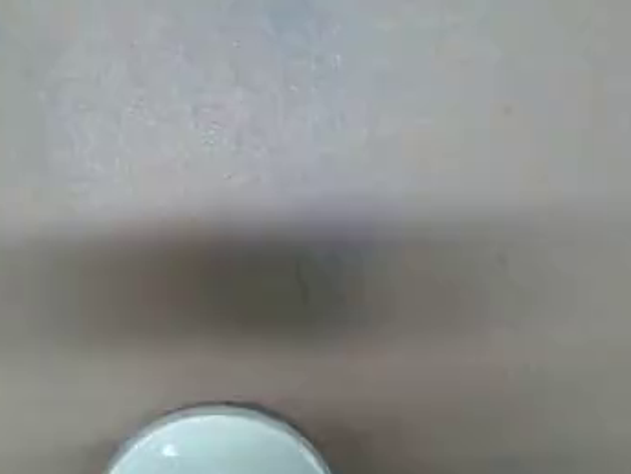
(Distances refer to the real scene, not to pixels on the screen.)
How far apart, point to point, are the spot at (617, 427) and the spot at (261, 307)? roughly 94 millimetres
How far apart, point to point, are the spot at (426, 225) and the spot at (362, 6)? roughly 52 millimetres
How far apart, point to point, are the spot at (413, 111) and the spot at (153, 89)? roughly 60 millimetres
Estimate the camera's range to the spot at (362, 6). roughly 168 millimetres
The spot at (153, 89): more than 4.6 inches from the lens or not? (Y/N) Y
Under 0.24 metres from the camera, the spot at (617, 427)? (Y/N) Y
